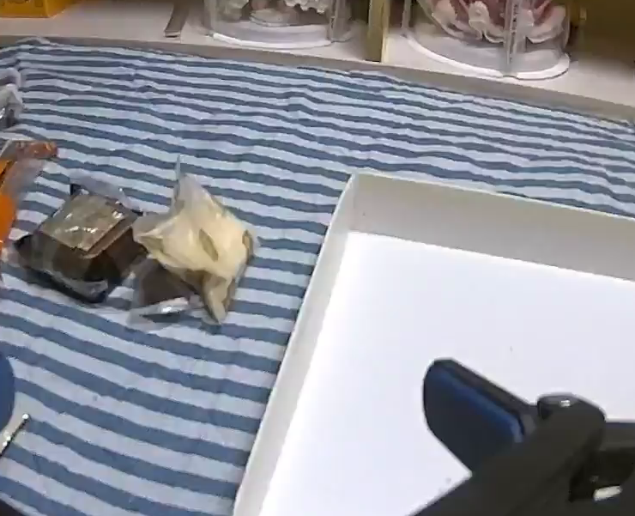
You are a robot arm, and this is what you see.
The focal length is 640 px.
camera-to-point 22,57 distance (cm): 62.5
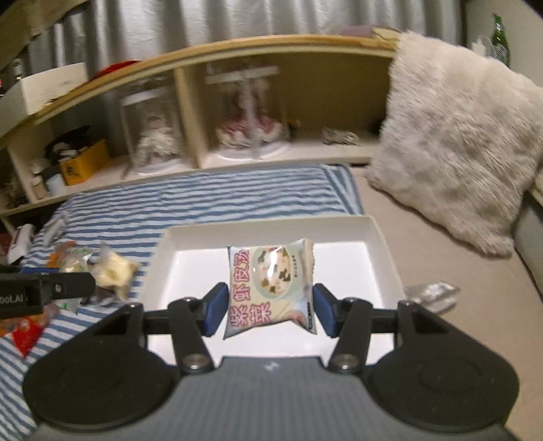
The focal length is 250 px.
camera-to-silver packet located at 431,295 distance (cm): 29.7
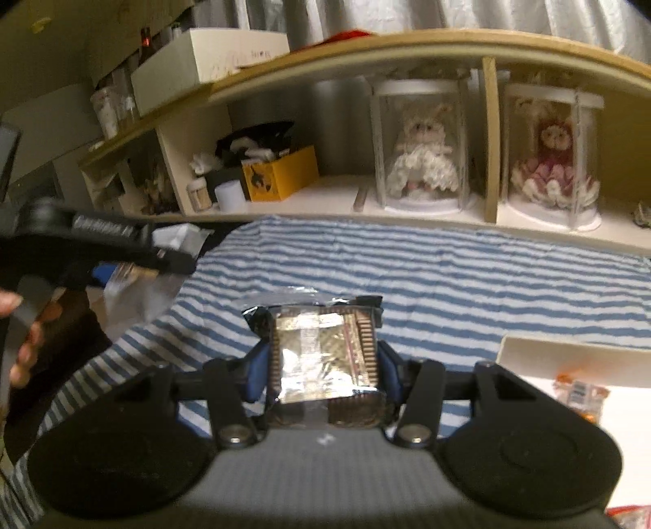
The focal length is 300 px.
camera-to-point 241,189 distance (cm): 65.9
